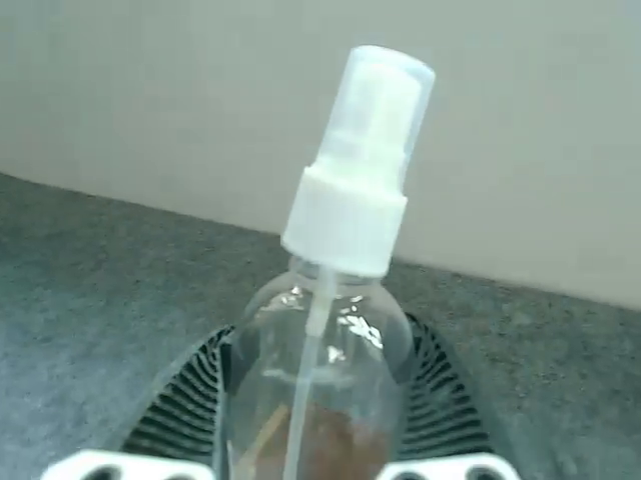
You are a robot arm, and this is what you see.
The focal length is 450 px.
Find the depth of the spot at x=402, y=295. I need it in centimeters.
30
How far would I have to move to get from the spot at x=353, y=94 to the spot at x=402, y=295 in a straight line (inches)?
9
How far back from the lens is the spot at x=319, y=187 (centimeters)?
10
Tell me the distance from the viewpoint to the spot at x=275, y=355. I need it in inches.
4
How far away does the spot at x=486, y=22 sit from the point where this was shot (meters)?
0.24
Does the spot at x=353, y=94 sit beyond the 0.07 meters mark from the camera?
yes
